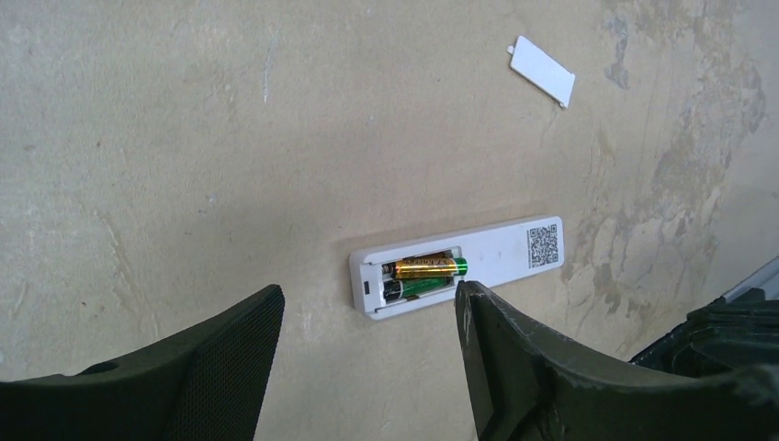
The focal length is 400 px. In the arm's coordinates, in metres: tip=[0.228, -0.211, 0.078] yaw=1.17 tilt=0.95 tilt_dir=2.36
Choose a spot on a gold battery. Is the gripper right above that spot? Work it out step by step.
Gold battery: pixel (425, 266)
Going straight down, the gripper lands at: (320, 270)
Offset right in the picture ≈ 0.051 m
Offset up in the picture ≈ 0.002 m
Picture right, in the arm's axes = (cos(yaw), sin(yaw)) = (cos(1.17), sin(1.17)) = (0.390, 0.921)
Picture up, in the arm's axes = (-sin(yaw), cos(yaw)) = (-0.921, 0.390)
Move = offset right × picture right + offset up × picture up = 0.051 × (0.390, 0.921) + 0.002 × (-0.921, 0.390) = (0.018, 0.048) m
Target = tip + move = (0.228, -0.211) + (0.018, 0.048) = (0.246, -0.163) m
Length of the move = √(0.018² + 0.048²) = 0.051 m
Lined up (within 0.02 m)? 0.051 ≥ 0.02, so no
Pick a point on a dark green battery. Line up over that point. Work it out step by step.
Dark green battery: pixel (399, 288)
Going straight down, the gripper lands at: (320, 270)
Offset right in the picture ≈ 0.038 m
Offset up in the picture ≈ -0.009 m
Picture right, in the arm's axes = (cos(yaw), sin(yaw)) = (cos(1.17), sin(1.17)) = (0.390, 0.921)
Picture up, in the arm's axes = (-sin(yaw), cos(yaw)) = (-0.921, 0.390)
Move = offset right × picture right + offset up × picture up = 0.038 × (0.390, 0.921) + (-0.009) × (-0.921, 0.390) = (0.023, 0.031) m
Target = tip + move = (0.228, -0.211) + (0.023, 0.031) = (0.251, -0.180) m
Length of the move = √(0.023² + 0.031²) = 0.039 m
Lined up before moving (within 0.02 m)? 0.039 ≥ 0.02, so no
